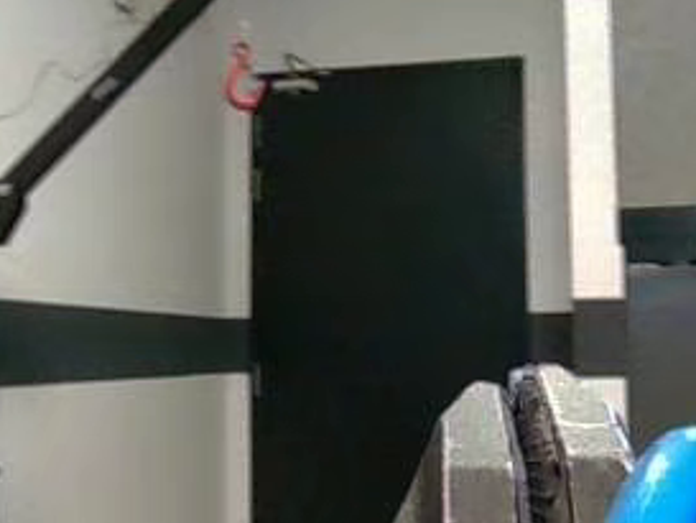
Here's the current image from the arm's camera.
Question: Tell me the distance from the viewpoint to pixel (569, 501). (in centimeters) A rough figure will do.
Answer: 8 centimeters

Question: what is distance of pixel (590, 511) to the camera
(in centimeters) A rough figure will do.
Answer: 8 centimeters

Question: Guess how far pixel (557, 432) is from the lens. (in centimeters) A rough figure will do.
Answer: 9 centimeters

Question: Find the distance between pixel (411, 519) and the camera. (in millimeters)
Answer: 83 millimeters

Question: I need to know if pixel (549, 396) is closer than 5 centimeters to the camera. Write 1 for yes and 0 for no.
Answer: 0

